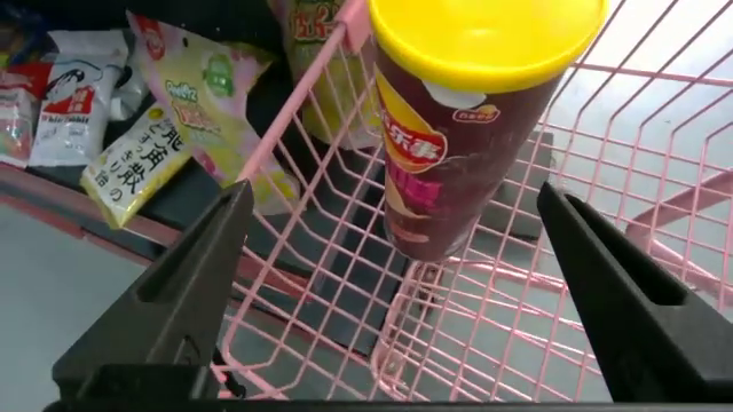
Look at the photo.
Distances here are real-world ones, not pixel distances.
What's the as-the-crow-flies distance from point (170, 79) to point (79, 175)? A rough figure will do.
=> 30cm.
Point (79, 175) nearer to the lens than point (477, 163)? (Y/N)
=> N.
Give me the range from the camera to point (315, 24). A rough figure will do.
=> 37cm.
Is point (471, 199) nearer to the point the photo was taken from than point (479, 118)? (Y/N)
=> N.
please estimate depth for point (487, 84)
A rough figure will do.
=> 10cm.
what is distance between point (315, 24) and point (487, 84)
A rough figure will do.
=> 32cm.
